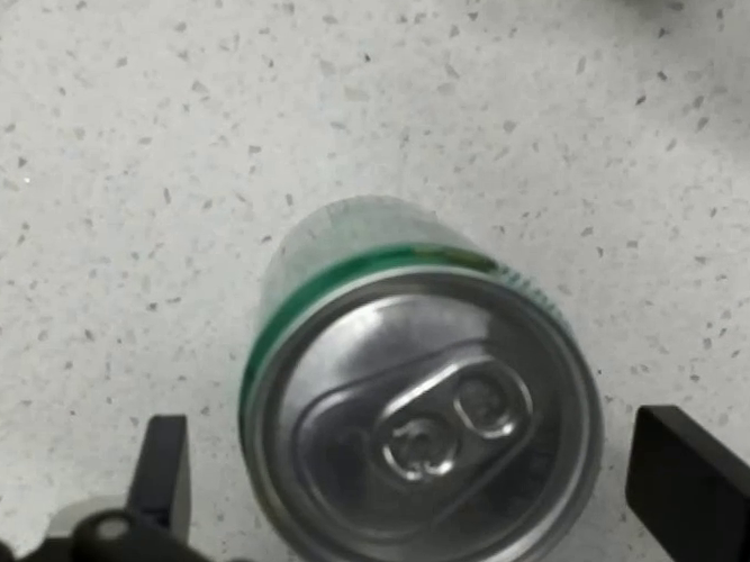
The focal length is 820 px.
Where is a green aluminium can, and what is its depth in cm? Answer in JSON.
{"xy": [421, 417], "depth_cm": 12.4}
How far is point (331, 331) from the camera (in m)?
0.12
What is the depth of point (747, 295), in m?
0.22
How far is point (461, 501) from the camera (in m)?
0.13
